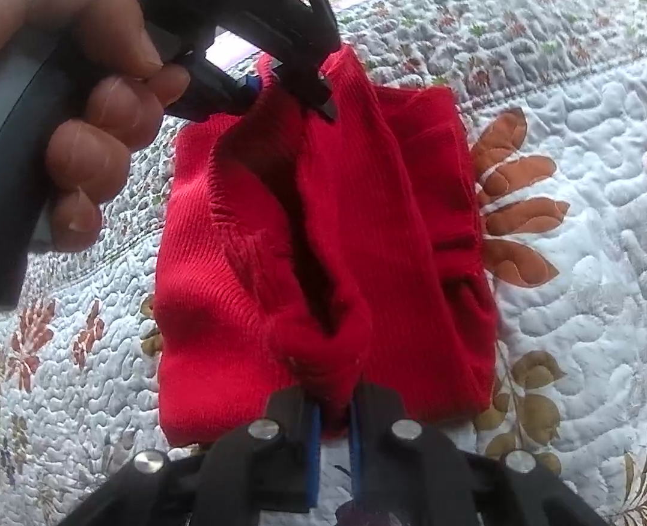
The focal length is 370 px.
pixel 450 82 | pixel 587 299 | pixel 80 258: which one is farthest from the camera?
pixel 80 258

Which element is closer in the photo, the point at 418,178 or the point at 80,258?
the point at 418,178

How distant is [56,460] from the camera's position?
0.30 m

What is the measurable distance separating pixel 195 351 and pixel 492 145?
250 millimetres

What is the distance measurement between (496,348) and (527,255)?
59 mm

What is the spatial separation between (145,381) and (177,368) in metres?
0.09

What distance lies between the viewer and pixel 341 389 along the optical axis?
9.5cm

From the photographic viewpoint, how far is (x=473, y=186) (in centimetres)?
22.3

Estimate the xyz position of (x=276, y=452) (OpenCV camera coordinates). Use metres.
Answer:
(-0.011, 0.044, 0.076)

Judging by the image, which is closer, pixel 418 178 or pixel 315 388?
pixel 315 388

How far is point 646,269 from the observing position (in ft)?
0.51

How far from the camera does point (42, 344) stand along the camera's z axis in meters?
0.39

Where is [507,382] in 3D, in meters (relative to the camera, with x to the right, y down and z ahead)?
(0.098, 0.064, 0.172)

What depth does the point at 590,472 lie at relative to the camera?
124mm

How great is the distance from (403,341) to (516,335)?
6.5 cm

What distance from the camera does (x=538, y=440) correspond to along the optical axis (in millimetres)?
148

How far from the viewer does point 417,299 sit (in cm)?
18.9
